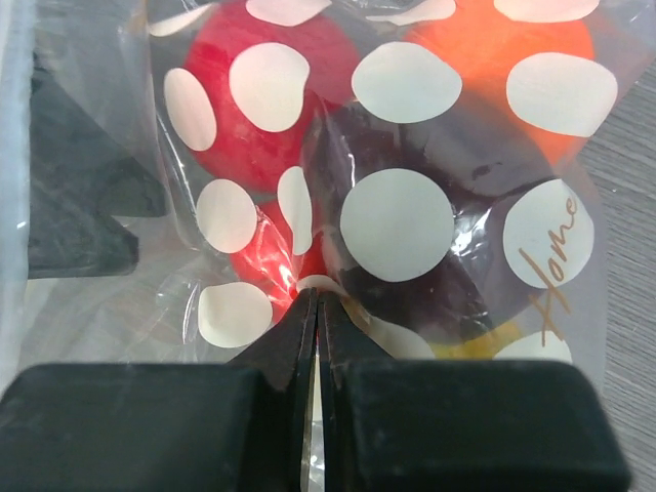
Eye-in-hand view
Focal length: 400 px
Depth comparison of pixel (303, 347) and pixel (450, 474): the farther is pixel (303, 347).
Pixel (636, 420) has a depth from the camera of 19.3 cm.
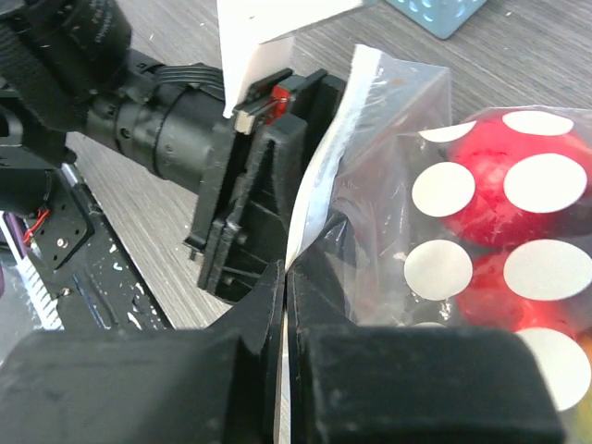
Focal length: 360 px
Depth comparison of pixel (501, 409) and pixel (554, 40): the farther is pixel (554, 40).
Pixel (78, 308) has a depth from the camera of 37.6 cm.
